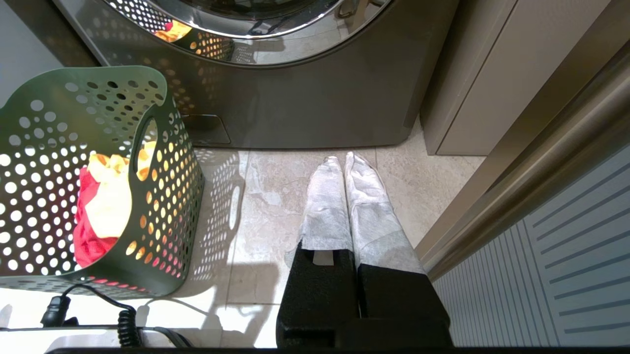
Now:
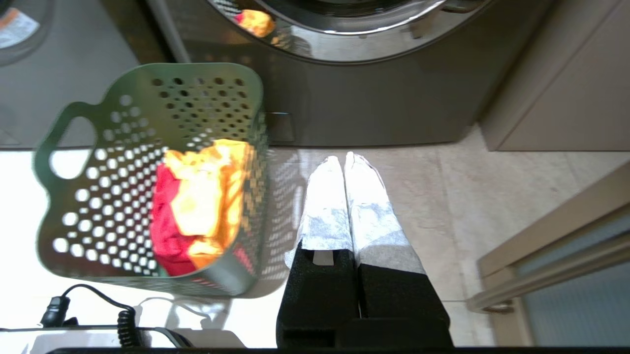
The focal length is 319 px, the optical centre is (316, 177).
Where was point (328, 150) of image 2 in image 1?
[267, 152]
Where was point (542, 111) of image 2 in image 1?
[469, 116]
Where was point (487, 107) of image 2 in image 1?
[425, 111]
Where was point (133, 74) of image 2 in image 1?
[41, 80]
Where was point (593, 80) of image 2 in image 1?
[510, 86]
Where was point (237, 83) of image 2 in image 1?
[151, 85]
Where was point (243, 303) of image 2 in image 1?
[167, 305]
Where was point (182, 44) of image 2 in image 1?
[96, 47]
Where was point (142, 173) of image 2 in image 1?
[63, 177]
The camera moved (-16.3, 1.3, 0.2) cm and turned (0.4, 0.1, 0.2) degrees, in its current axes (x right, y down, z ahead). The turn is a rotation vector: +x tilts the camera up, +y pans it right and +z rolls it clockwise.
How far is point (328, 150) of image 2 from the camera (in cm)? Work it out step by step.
Match in image 1: (267, 152)
Lens distortion: small
Corrected for the turn = (267, 152) rotated by (-0.4, -0.1, -0.2) degrees = (266, 154)
Parallax in x = 266 - 328 = -62 px
Pixels from centre = 266 - 316 = -50 px
Depth = (focal length * move right - pixels from centre * move ahead) / parallax = (319 * (-16.3) - (-50) * 0.2) / (-62) = (-5199.7 - (-10)) / (-62) = -5189.7 / (-62) = 83.7 cm
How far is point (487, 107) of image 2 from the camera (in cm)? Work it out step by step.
Match in image 1: (425, 111)
Lens distortion: small
Corrected for the turn = (425, 111) rotated by (-0.4, -0.1, -0.2) degrees = (424, 113)
Parallax in x = 424 - 487 = -63 px
Pixels from centre = 424 - 316 = 108 px
Depth = (focal length * move right - pixels from centre * move ahead) / parallax = (319 * (-16.3) - 108 * 0.2) / (-63) = (-5199.7 - 21.6) / (-63) = -5221.3 / (-63) = 82.9 cm
